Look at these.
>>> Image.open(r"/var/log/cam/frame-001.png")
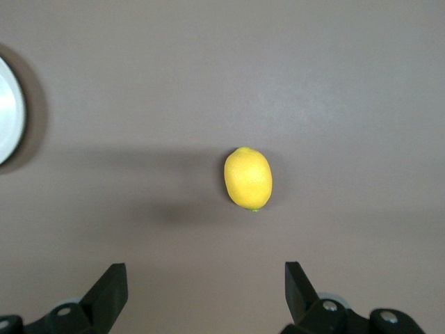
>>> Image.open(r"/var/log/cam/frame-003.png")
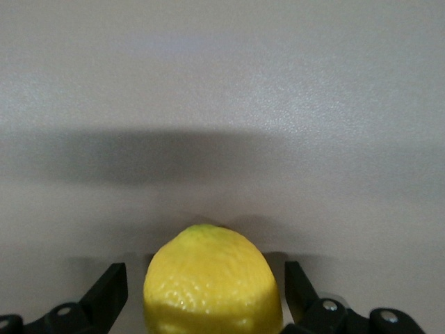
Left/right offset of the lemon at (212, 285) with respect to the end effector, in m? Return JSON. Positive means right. {"right_m": 0.006}
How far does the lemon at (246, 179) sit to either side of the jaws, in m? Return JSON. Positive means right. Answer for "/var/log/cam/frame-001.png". {"right_m": 0.042}
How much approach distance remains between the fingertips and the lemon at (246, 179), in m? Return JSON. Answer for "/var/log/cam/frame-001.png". {"value_m": 0.186}
